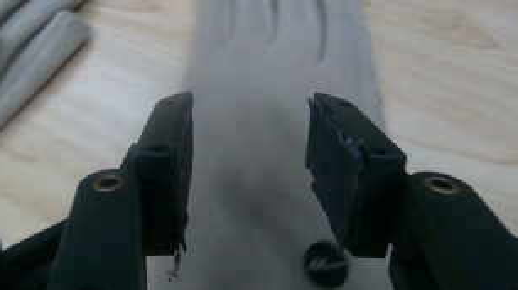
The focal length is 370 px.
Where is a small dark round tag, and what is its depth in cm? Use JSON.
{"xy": [324, 263], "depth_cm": 10.4}
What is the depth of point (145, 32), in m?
0.18
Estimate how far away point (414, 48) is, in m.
0.18
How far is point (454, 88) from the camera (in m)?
0.17
